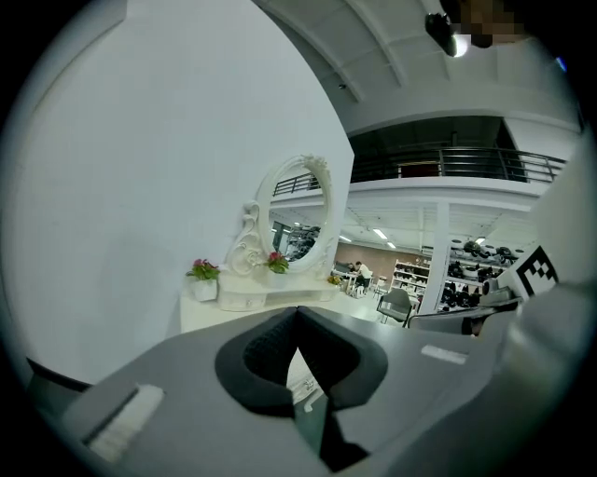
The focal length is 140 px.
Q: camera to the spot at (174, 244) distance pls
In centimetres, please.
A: 39.5
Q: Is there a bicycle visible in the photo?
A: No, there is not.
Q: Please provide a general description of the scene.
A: The photo is a wide-angle view of a large indoor space, with a gripper in the foreground and a white vanity holding a mirror and potted flowers against a plain wall. In the background, there are shelves filled with items, chairs, and a person. An upper level with a dark railing runs above the background area.
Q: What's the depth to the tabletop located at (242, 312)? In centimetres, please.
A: 44.3
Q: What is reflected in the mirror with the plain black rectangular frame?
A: The mirror's frame is actually white, oval and ornate, and it reflects a railing and dark items in the room.
